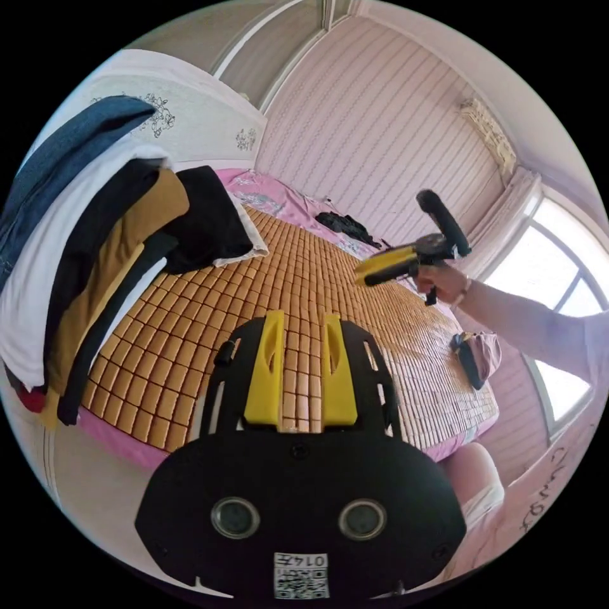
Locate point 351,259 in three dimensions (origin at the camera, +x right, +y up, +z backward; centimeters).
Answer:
(23.4, 26.3, -87.9)

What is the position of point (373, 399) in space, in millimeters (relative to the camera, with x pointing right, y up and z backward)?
(28, -37, -67)

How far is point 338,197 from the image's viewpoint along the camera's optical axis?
170.2cm

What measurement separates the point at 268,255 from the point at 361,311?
34.6 cm

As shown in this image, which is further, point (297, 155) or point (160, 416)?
point (297, 155)

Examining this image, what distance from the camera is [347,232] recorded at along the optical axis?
1.23 metres

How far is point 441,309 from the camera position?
1.31 m

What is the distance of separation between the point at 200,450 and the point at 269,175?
6.959ft

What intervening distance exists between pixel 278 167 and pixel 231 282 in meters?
1.78

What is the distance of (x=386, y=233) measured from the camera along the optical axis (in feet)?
6.45

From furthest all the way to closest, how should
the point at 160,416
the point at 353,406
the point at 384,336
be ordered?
the point at 384,336 > the point at 160,416 > the point at 353,406

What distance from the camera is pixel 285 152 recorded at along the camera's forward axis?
1355 millimetres

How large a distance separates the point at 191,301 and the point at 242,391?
307 millimetres

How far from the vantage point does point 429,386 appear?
492mm

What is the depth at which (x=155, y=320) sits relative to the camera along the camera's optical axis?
0.24 metres

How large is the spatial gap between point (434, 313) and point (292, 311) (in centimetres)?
113.1

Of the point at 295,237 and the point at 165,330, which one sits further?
the point at 295,237

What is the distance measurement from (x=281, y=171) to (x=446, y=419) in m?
2.23

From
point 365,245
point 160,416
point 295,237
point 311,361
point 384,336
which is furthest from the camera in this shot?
point 365,245

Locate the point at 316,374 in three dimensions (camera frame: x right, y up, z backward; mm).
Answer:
(19, -120, -327)

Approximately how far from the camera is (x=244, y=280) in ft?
1.33

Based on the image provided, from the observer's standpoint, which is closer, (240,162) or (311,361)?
(311,361)

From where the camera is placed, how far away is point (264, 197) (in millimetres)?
954
